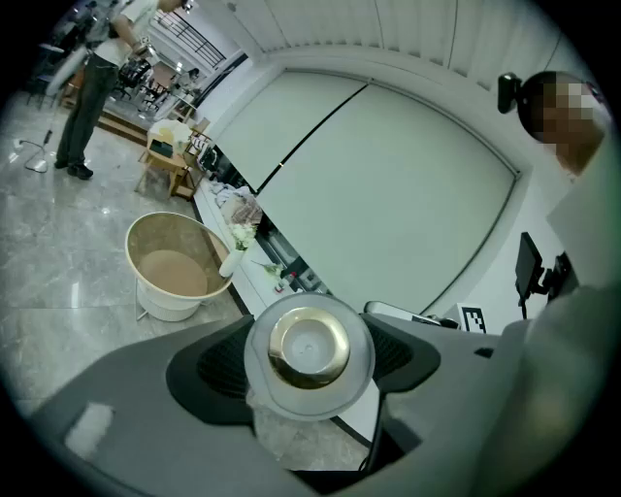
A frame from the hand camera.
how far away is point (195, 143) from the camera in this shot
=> around 1.282 m
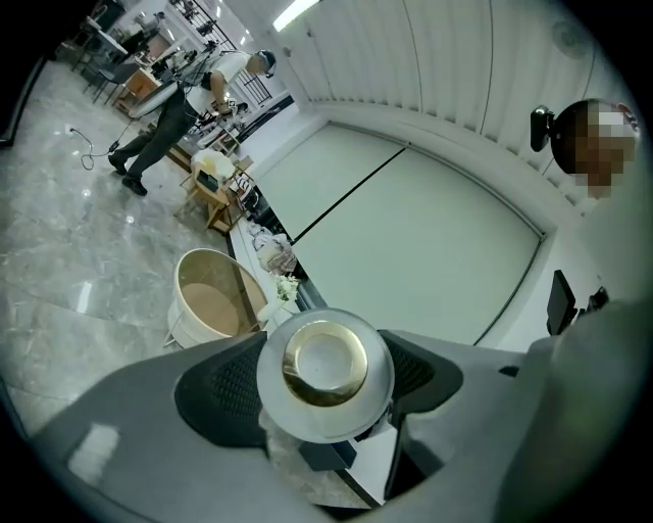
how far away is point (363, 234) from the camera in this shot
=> around 1.418 m
